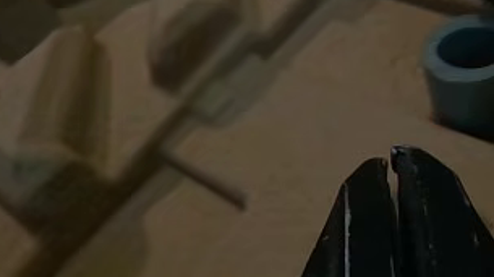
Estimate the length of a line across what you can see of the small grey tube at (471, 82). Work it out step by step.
Actual span: about 3.1 cm
Endpoints: (460, 129), (488, 19)
Span in the image = sqrt((488 - 460)^2 + (129 - 19)^2) = 114 px
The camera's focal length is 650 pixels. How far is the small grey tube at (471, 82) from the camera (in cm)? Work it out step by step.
Depth = focal length * actual span / span in the image = 650 * 3.1 / 114 = 17.7 cm
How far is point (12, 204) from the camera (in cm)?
18.5
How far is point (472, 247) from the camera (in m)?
0.078
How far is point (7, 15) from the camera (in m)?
0.254
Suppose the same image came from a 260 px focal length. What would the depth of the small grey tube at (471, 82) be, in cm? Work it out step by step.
Depth = focal length * actual span / span in the image = 260 * 3.1 / 114 = 7.1 cm
